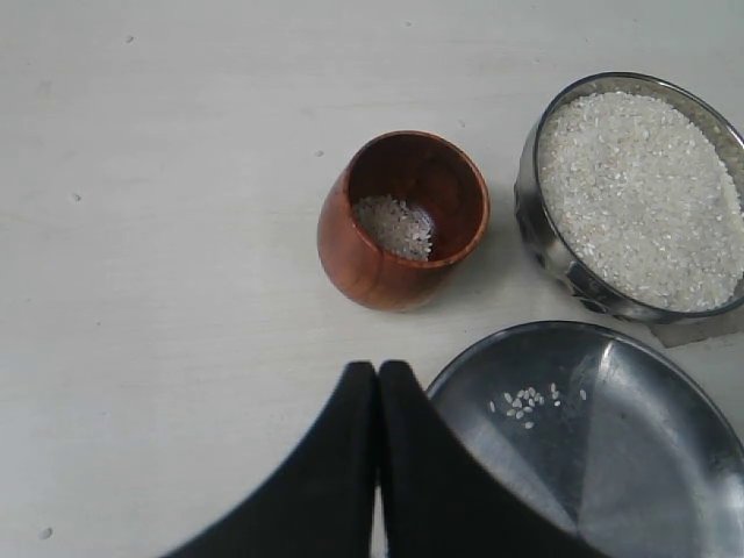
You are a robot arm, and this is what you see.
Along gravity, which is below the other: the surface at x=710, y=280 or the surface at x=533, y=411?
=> The surface at x=533, y=411
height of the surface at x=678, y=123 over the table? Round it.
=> 2 inches
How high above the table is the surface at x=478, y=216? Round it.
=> 3 inches
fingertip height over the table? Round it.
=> 7 inches
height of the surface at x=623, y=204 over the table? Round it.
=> 2 inches
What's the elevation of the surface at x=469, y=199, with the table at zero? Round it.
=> 3 inches
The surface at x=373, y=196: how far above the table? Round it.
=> 1 inch
